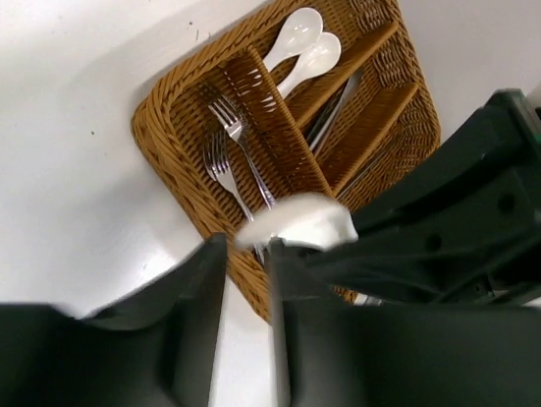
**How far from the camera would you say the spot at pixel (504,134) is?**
About 0.145 m

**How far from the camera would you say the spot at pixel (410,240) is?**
About 0.166 m

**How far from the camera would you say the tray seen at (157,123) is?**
About 0.263 m

